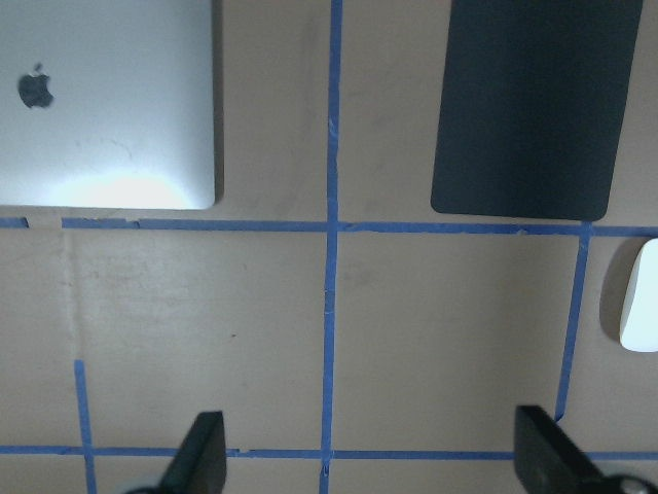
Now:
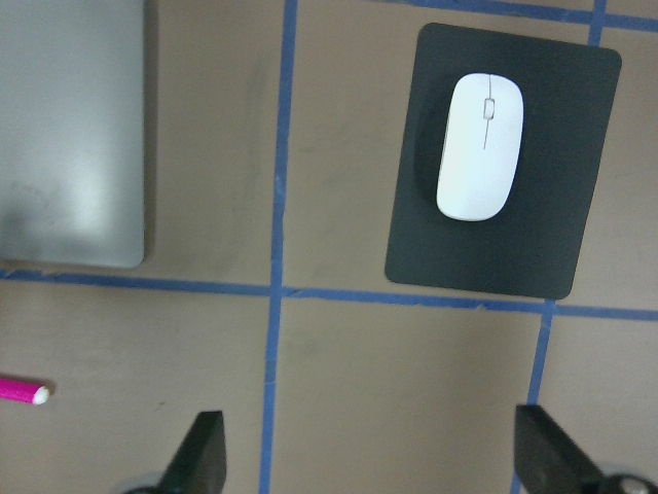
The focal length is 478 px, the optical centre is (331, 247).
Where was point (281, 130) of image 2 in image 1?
[332, 77]
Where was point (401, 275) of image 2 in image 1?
[446, 205]
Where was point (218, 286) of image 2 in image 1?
[281, 224]
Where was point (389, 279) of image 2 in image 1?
[435, 210]
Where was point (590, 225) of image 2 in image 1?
[620, 150]
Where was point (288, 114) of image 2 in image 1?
[337, 62]
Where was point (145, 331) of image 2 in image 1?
[218, 269]
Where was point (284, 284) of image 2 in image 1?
[339, 219]
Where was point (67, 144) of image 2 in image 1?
[145, 101]
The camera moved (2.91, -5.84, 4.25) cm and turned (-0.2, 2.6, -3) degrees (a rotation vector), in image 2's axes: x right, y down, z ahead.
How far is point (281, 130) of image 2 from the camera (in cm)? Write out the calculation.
Same point in image 1: (332, 77)
Lens distortion: small
Corrected for the turn = (332, 77) rotated by (0.2, -2.6, 3) degrees = (319, 75)
Disparity in y = 75 − 130 = -55 px
Pixels from centre = 75 − 247 = -172 px
Depth = (focal length × move down − pixels from centre × move ahead) ÷ disparity = (478 × (-5.84) − (-172) × 4.25) ÷ (-55) = (-2791.52 − (-731)) ÷ (-55) = -2060.52 ÷ (-55) = 37.5 cm
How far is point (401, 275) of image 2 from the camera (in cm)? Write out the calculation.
Same point in image 1: (446, 205)
Lens distortion: small
Corrected for the turn = (446, 205) rotated by (0.2, -2.6, 3) degrees = (425, 209)
Disparity in y = 209 − 275 = -66 px
Pixels from centre = 209 − 247 = -38 px
Depth = (focal length × move down − pixels from centre × move ahead) ÷ disparity = (478 × (-5.84) − (-38) × 4.25) ÷ (-66) = (-2791.52 − (-161.5)) ÷ (-66) = -2630.02 ÷ (-66) = 39.8 cm
